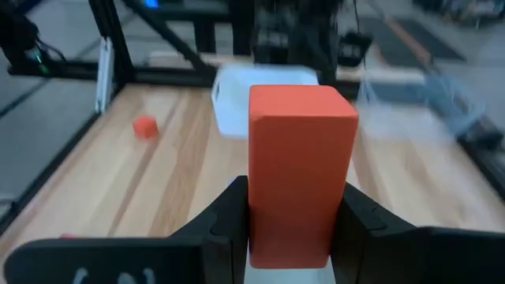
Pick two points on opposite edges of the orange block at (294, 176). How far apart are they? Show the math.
Actual span ≈ 2.9 cm
Opposite edges: (249, 176), (345, 177)
Apparent span = √((345 - 249)² + (177 - 176)²) = 96 px
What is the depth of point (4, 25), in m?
0.529
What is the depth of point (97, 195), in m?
0.378
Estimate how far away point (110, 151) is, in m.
0.443
